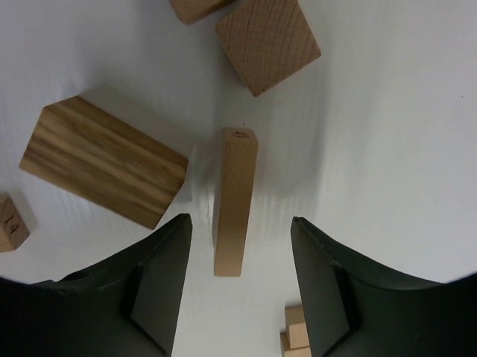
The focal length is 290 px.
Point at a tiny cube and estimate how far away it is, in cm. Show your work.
Pixel: (267, 40)
Opposite edges: (231, 61), (304, 17)
Size in the image = sqrt((304 - 231)**2 + (61 - 17)**2) = 85 px
True size ~ 3.0 cm
Depth = focal length * true size / size in the image = 290 * 3.0 / 85 = 10.2 cm
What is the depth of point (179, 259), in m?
0.129
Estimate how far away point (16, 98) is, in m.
0.130
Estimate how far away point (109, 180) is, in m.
0.122
